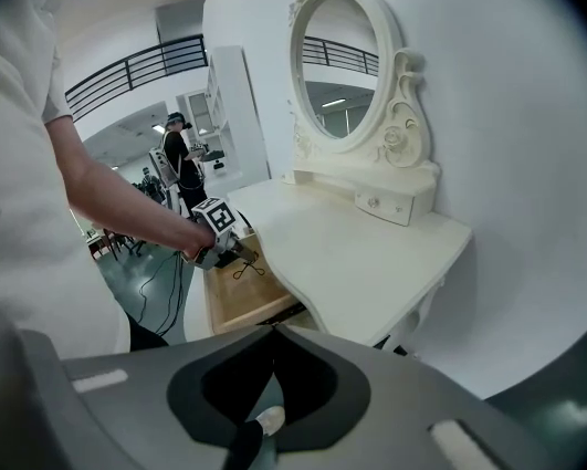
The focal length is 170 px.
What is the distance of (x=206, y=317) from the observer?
275 millimetres

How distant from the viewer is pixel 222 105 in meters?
1.117

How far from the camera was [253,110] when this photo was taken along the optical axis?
48.07 inches

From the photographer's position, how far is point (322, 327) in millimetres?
207

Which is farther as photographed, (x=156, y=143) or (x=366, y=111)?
(x=156, y=143)

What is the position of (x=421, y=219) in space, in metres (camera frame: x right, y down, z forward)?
(0.333, -0.045, 0.384)

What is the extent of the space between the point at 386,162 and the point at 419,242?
0.902 feet

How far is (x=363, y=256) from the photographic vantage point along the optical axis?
310mm

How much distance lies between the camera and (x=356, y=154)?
0.549 metres

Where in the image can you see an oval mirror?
(336,69)

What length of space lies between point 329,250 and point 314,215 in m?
0.181

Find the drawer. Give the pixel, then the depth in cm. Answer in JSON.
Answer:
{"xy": [238, 290], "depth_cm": 45.1}

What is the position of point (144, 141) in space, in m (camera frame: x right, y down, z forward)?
(-3.515, -2.373, 2.883)

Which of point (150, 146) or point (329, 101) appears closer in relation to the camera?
point (329, 101)

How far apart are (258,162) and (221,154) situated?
4.113 feet

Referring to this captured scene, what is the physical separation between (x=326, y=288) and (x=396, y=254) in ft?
0.516

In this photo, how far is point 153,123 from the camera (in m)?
2.768

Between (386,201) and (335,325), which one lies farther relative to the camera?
(386,201)

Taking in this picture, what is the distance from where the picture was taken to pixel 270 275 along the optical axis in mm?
491
